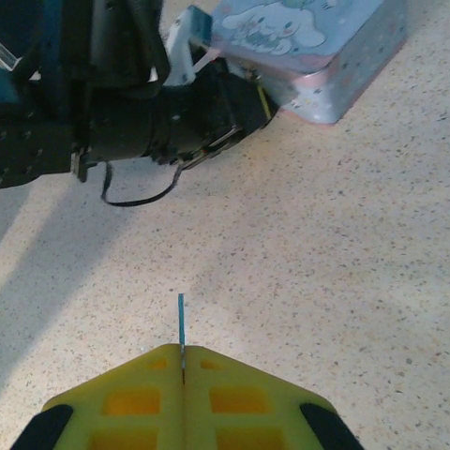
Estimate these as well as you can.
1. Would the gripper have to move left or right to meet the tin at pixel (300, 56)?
right
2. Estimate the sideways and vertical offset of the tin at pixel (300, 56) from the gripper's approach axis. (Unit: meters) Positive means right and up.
(0.102, 0.066)
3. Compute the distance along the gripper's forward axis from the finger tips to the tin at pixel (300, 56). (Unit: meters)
0.281
